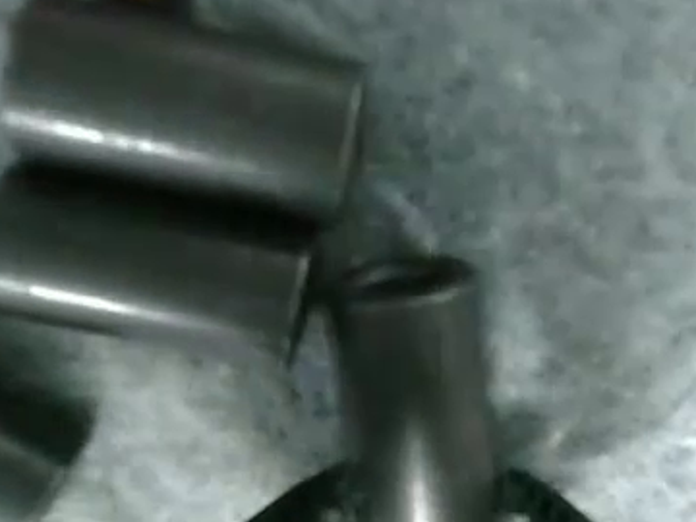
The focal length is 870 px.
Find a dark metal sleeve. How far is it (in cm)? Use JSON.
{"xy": [132, 93], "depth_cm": 8.7}
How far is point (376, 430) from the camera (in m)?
0.105
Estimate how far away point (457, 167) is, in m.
0.101
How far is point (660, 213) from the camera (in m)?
0.103
